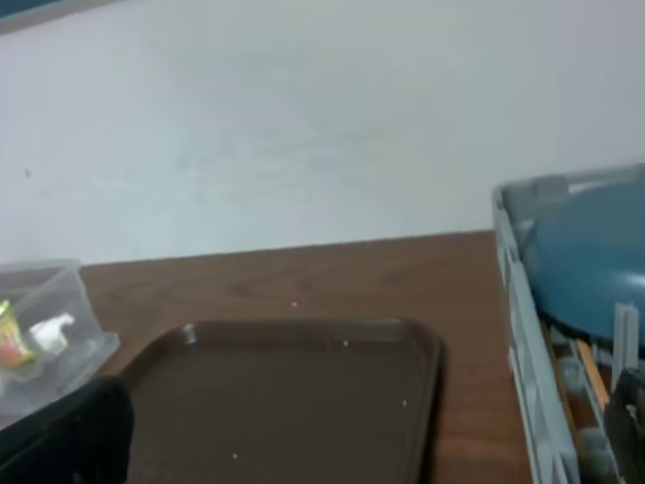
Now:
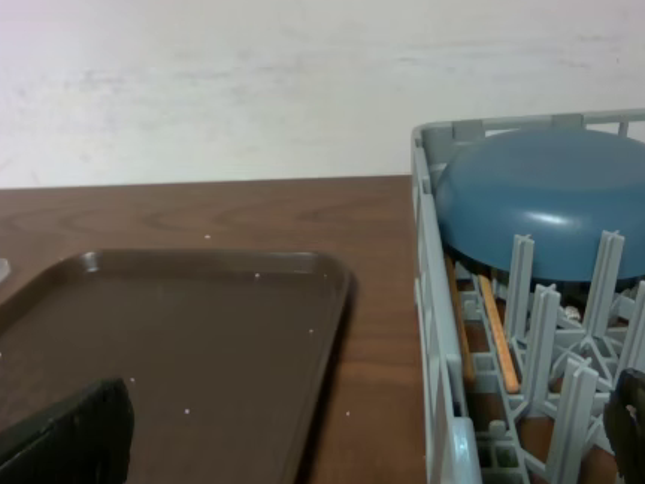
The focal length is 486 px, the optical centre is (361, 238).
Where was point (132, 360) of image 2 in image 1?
[232, 434]
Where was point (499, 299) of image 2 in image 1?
[602, 366]
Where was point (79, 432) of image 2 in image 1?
on the gripper
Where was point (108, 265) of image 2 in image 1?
[206, 336]
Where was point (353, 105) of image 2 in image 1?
[428, 166]
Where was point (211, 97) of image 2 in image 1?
[292, 169]
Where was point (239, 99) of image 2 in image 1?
[319, 168]
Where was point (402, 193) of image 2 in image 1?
[486, 251]
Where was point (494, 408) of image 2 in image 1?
out of view
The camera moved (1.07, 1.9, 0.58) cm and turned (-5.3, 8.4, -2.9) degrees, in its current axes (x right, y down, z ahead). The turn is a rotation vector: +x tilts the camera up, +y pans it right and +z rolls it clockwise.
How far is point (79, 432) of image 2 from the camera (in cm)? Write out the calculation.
Match in image 1: it moves with the camera, so can't triangulate
Depth by eye ≈ 7.6 cm
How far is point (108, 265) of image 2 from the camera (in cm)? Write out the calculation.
Match in image 1: (206, 336)
Lens distortion: small
Corrected for the turn = (206, 336) rotated by (5.3, -8.4, 2.9) degrees = (122, 284)
Disparity in y = 284 - 265 = 19 px
Pixels from centre = 284 - 238 = 46 px
Depth = (focal length × move down - pixels from centre × move ahead) / disparity = (486 × 1.9 - 46 × 0.58) / 19 = (923.4 - 26.68) / 19 = 896.72 / 19 = 47.2 cm
